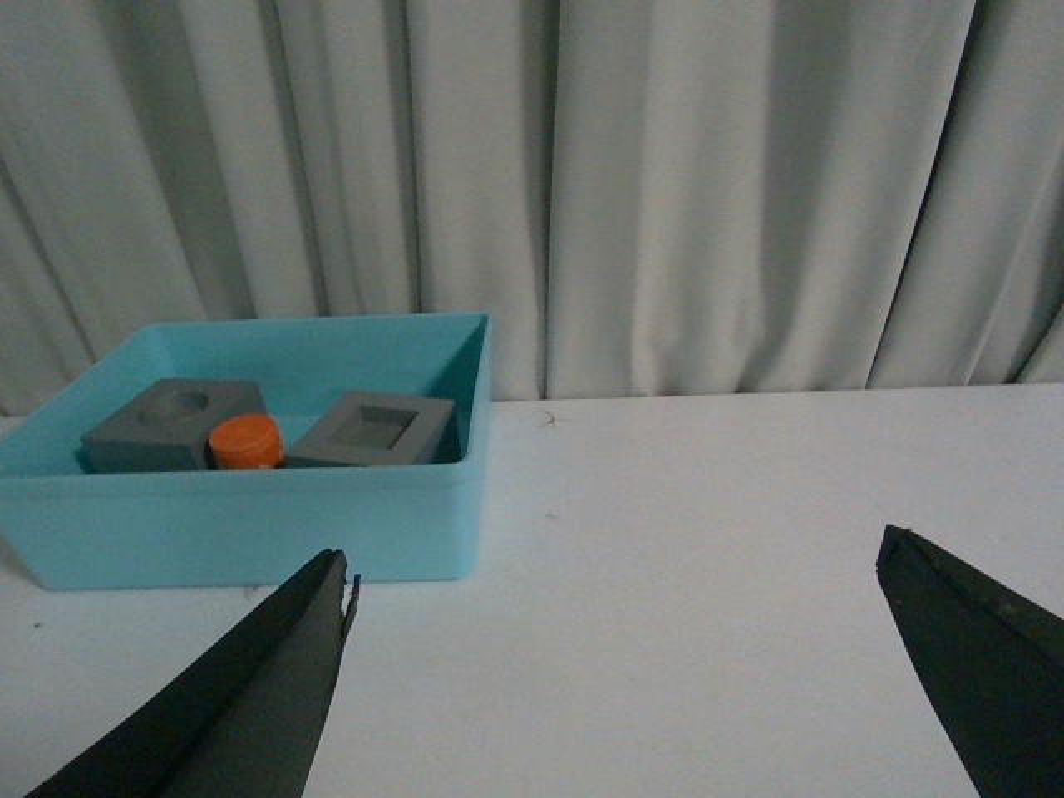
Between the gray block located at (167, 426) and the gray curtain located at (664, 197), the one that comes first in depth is the gray block.
